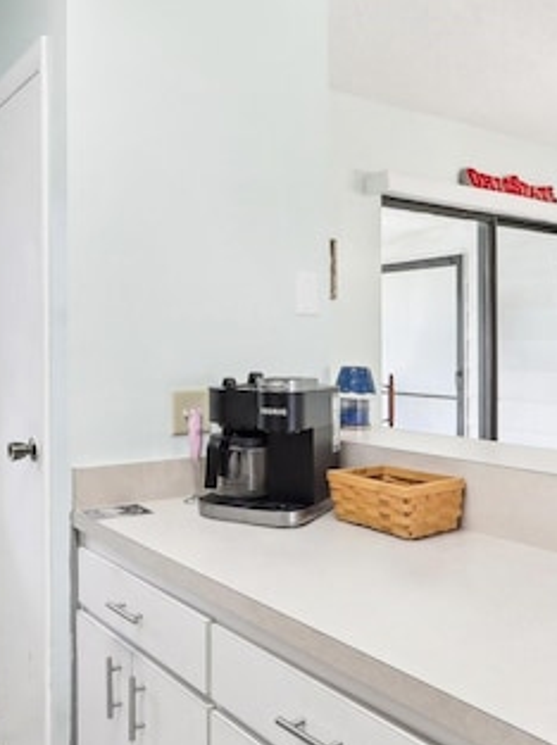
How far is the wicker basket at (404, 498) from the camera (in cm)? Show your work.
Edge pixels: (329, 490), (464, 511)
Physical size ≈ 29.5 cm
Apparent size = √((464 - 329)² + (511 - 490)²) = 137 px
Focal length ≈ 750 px
Depth = focal length × physical size / apparent size = 750 × 29.5 / 137 = 161.5 cm
